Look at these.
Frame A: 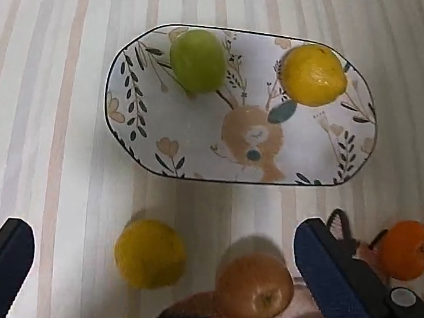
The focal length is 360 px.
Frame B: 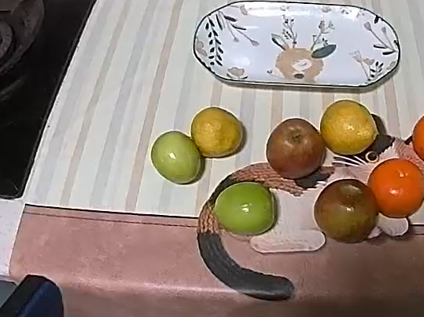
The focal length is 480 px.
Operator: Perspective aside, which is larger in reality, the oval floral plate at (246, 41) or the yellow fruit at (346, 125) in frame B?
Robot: oval floral plate
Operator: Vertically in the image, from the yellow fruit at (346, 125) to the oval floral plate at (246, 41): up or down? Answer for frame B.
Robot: up
